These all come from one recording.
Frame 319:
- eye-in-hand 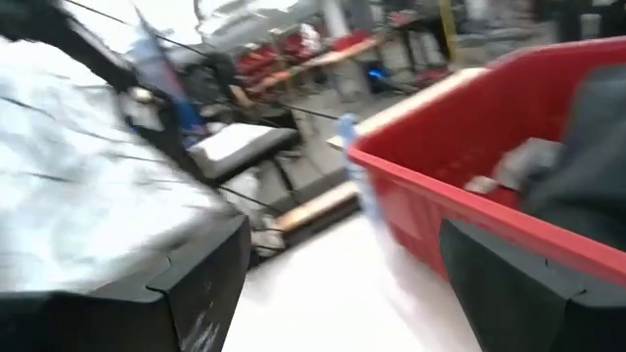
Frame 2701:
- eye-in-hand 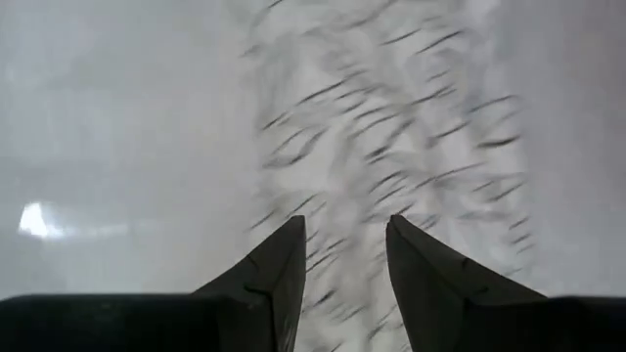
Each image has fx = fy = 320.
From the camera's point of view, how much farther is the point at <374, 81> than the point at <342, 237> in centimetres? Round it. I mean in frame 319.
324 cm
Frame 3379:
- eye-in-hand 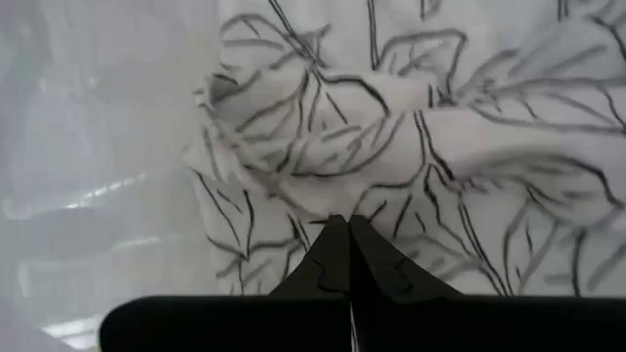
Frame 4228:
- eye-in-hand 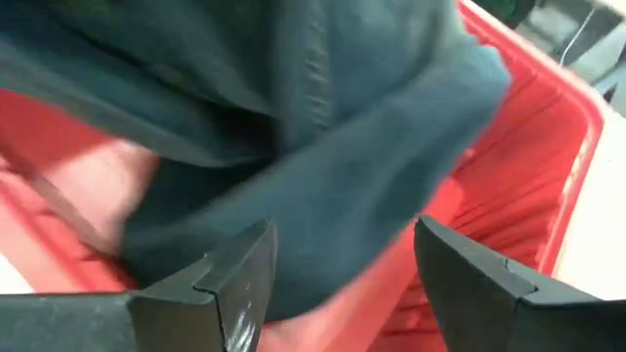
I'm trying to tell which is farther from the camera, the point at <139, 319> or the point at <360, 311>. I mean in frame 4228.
The point at <360, 311>
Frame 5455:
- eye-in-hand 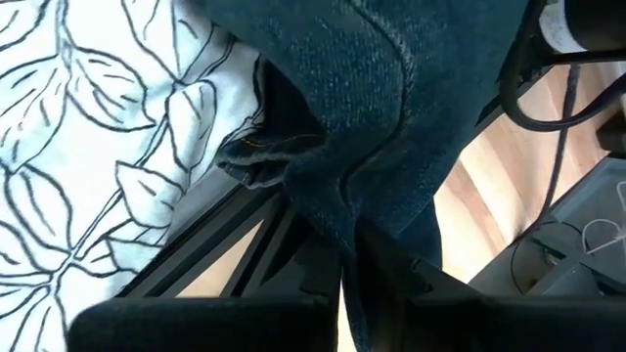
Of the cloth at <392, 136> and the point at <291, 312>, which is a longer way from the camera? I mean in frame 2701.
The cloth at <392, 136>
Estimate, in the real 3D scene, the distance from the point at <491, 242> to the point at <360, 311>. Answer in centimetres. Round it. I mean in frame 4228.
15 cm
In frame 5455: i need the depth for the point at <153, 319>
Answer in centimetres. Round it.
4 cm
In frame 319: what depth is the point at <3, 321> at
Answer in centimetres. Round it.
4 cm
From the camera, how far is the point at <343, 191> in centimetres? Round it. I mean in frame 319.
85 cm
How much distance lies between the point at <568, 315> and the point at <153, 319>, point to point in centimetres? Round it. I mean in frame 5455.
5 cm
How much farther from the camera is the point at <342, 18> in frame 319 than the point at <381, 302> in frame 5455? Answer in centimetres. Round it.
380 cm
